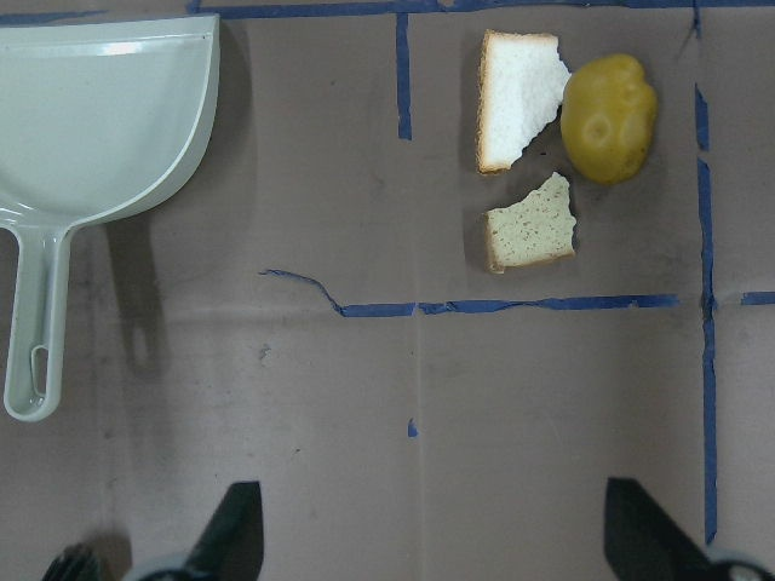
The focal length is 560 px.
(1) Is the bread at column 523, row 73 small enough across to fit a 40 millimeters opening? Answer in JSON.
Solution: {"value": false}
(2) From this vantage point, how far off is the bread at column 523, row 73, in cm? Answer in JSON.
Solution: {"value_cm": 42.8}
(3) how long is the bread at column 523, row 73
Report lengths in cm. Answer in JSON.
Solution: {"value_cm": 9.1}
